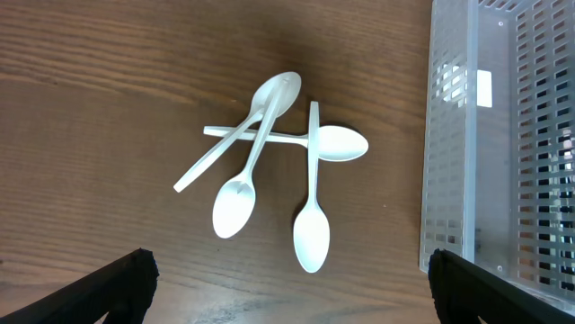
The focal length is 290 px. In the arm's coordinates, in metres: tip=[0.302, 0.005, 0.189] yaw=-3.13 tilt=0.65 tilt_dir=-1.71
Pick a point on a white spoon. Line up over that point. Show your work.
White spoon: at (310, 225)
Going straight down, the gripper lands at: (263, 233)
Error right in the picture ≈ 0.044 m
Error up in the picture ≈ 0.008 m
Picture right, in the arm's axes = (cos(yaw), sin(yaw)) = (cos(-3.13), sin(-3.13)) = (-1.000, -0.012)
Picture up, in the arm's axes = (-sin(yaw), cos(yaw)) = (0.012, -1.000)
Move = error right * picture right + error up * picture up = 0.044 * (-1.000, -0.012) + 0.008 * (0.012, -1.000) = (-0.044, -0.009) m
Target = tip + move = (0.302, 0.005) + (-0.044, -0.009) = (0.258, -0.004) m
Length of the move = sqrt((-0.044)^2 + (-0.009)^2) = 0.045 m
Already lined up (within 0.02 m)? 0.045 >= 0.02, so no
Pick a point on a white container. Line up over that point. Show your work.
White container: at (498, 207)
Going straight down, the gripper lands at: (263, 233)
Error right in the picture ≈ 0.255 m
Error up in the picture ≈ 0.028 m
Picture right, in the arm's axes = (cos(yaw), sin(yaw)) = (cos(-3.13), sin(-3.13)) = (-1.000, -0.012)
Picture up, in the arm's axes = (-sin(yaw), cos(yaw)) = (0.012, -1.000)
Move = error right * picture right + error up * picture up = 0.255 * (-1.000, -0.012) + 0.028 * (0.012, -1.000) = (-0.255, -0.031) m
Target = tip + move = (0.302, 0.005) + (-0.255, -0.031) = (0.047, -0.026) m
Length of the move = sqrt((-0.255)^2 + (-0.031)^2) = 0.257 m
Already lined up (within 0.02 m)? 0.257 >= 0.02, so no
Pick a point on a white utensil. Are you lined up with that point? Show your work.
White utensil: at (260, 102)
Going straight down, the gripper lands at: (263, 233)
Error right in the picture ≈ -0.007 m
Error up in the picture ≈ 0.132 m
Picture right, in the arm's axes = (cos(yaw), sin(yaw)) = (cos(-3.13), sin(-3.13)) = (-1.000, -0.012)
Picture up, in the arm's axes = (-sin(yaw), cos(yaw)) = (0.012, -1.000)
Move = error right * picture right + error up * picture up = -0.007 * (-1.000, -0.012) + 0.132 * (0.012, -1.000) = (0.009, -0.132) m
Target = tip + move = (0.302, 0.005) + (0.009, -0.132) = (0.311, -0.127) m
Length of the move = sqrt(0.009^2 + (-0.132)^2) = 0.132 m
Lined up (within 0.02 m)? 0.132 >= 0.02, so no
